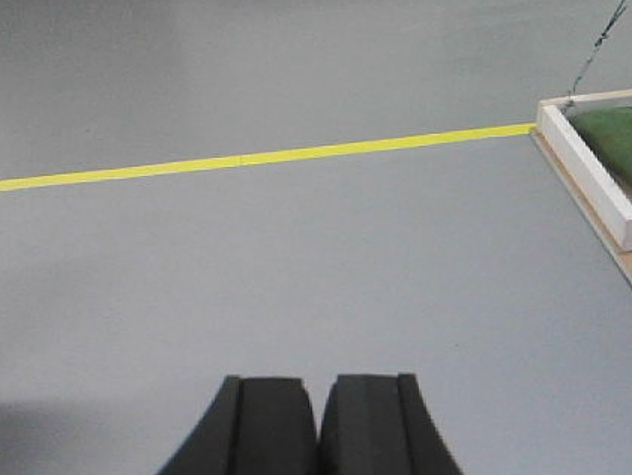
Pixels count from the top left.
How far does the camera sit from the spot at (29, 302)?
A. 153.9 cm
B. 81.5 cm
A. 153.9 cm
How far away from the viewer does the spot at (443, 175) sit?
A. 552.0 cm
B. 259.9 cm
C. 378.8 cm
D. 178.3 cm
D. 178.3 cm
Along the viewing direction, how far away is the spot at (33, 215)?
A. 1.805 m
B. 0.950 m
A. 1.805 m
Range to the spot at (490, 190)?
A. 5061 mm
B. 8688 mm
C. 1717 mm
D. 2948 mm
C. 1717 mm
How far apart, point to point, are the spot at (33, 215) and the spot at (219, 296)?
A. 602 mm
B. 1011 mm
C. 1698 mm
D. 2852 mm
A. 602 mm
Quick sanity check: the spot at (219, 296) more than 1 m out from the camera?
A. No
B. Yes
B. Yes
